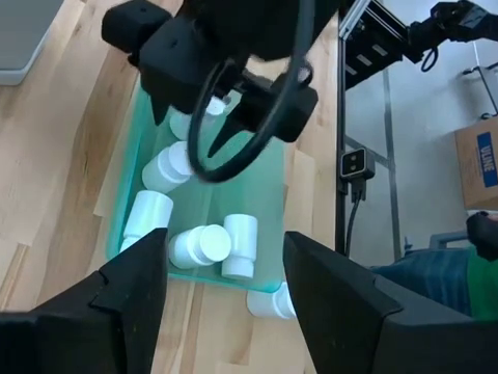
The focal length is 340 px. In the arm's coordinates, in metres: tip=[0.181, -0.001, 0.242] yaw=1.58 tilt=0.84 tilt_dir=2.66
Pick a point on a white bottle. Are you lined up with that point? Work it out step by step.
White bottle: at (199, 247)
Spot straight below the gripper: (88, 296)
Gap right in the picture ~ 0.086 m
Gap up in the picture ~ 0.044 m
Picture right, in the arm's axes = (cos(yaw), sin(yaw)) = (cos(1.58), sin(1.58)) = (-0.009, 1.000)
Picture up, in the arm's axes = (-sin(yaw), cos(yaw)) = (-1.000, -0.009)
Move = gap right * picture right + gap up * picture up = 0.086 * (-0.009, 1.000) + 0.044 * (-1.000, -0.009) = (-0.045, 0.086) m
Goal = tip + move = (0.181, -0.001) + (-0.045, 0.086) = (0.136, 0.085) m
Distance to move = sqrt((-0.045)**2 + 0.086**2) = 0.097 m
Lined up (within 0.02 m)? 0.097 >= 0.02, so no
